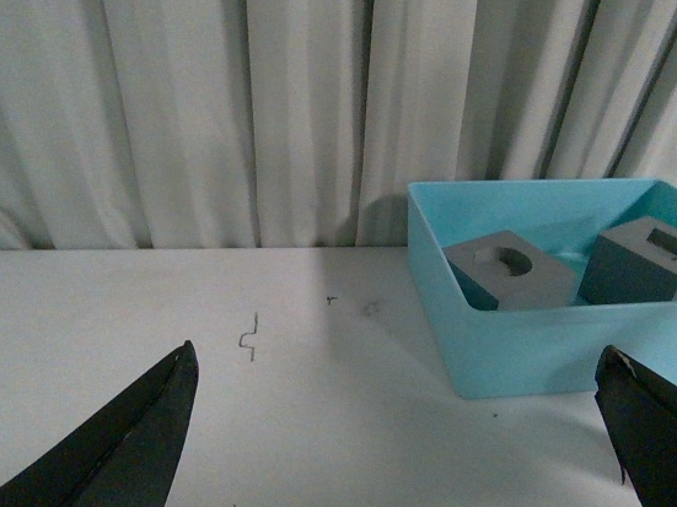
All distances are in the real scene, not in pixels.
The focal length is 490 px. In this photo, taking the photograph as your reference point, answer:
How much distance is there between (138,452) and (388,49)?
0.47 metres

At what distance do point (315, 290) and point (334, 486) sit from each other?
0.23 metres

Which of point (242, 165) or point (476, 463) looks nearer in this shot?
point (476, 463)

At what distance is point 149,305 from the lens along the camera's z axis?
524 mm

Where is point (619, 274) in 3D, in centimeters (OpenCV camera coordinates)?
(28.3, 2.1, 48.7)

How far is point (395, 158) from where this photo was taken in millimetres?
546

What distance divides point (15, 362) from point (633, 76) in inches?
26.72

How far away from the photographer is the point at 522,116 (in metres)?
0.53

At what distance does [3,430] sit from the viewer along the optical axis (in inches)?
15.50

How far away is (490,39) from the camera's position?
49.5 cm

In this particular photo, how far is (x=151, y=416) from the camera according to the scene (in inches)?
3.17

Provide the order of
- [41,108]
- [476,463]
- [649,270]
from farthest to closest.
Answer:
[41,108] → [649,270] → [476,463]

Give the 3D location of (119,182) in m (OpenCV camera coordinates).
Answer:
(-0.254, -0.083, 0.570)

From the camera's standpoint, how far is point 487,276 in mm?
437

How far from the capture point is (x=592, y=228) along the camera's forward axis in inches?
23.67

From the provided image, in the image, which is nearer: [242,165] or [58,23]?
[58,23]

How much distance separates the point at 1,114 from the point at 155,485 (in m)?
0.57

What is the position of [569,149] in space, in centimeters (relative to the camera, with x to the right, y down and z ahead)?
(26.5, -12.0, 55.6)

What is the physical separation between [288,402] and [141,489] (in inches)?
13.79

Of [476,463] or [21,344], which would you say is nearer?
[476,463]

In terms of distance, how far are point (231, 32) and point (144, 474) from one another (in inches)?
18.69

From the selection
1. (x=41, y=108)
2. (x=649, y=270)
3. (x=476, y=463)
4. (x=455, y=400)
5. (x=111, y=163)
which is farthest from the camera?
(x=111, y=163)

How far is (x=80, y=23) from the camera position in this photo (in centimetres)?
46.5
